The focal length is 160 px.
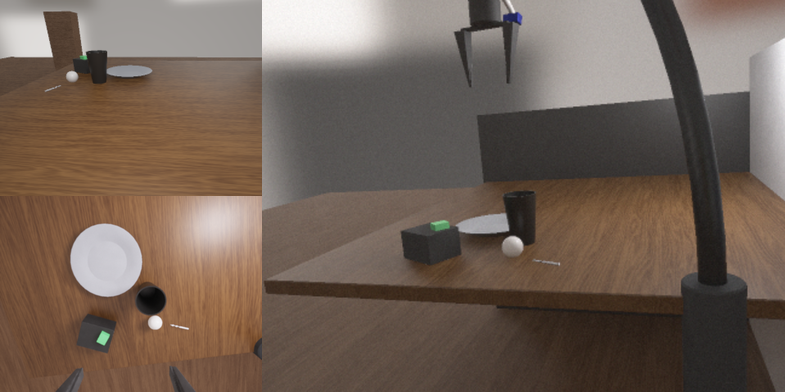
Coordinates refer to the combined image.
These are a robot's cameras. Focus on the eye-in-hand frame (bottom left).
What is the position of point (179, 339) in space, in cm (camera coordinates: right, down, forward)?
(16.3, 15.2, 54.3)

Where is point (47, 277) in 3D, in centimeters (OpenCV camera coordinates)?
(-25.6, -5.2, 49.7)

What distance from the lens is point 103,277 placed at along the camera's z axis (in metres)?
0.491

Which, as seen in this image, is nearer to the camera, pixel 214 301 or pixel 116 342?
pixel 214 301

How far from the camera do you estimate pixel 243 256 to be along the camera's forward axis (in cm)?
47.1

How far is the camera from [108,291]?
48.9cm

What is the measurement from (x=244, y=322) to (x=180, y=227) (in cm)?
36.7

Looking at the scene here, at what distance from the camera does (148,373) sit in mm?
1299

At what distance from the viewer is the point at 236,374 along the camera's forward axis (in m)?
1.286

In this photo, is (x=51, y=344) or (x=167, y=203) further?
(x=51, y=344)

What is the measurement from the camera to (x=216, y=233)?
45.7 centimetres

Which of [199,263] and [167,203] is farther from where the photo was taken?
[199,263]

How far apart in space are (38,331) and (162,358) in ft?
1.416

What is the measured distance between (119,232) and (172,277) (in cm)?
20.4

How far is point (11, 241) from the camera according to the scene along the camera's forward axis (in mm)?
472

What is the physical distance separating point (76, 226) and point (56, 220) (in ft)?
0.184

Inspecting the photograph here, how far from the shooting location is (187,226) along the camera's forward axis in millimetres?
453
